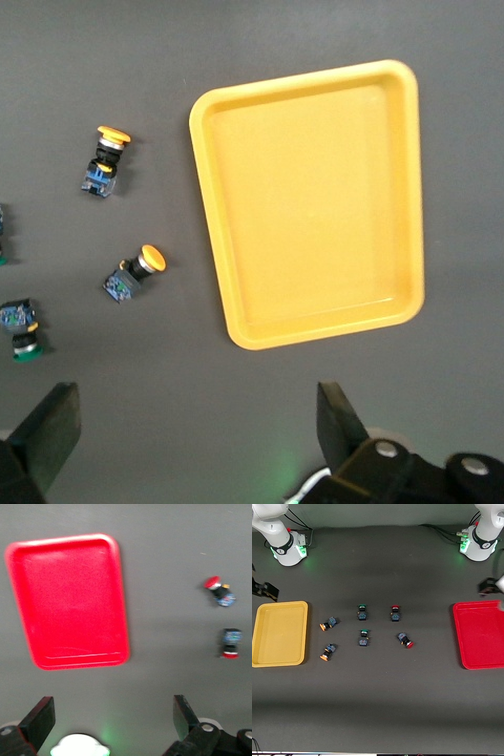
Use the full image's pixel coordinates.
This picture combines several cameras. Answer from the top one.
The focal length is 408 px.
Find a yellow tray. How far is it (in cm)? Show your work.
Location: (314, 199)
Endpoints: (297, 75), (343, 334)
Span in the image = sqrt((343 - 297)^2 + (334 - 75)^2) = 263 px
Physical span: about 33.2 cm
Distance = focal length * physical span / span in the image = 408 * 33.2 / 263 = 51.5 cm
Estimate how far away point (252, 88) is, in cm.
45.5
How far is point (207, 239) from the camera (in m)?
0.54
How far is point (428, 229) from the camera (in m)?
0.54
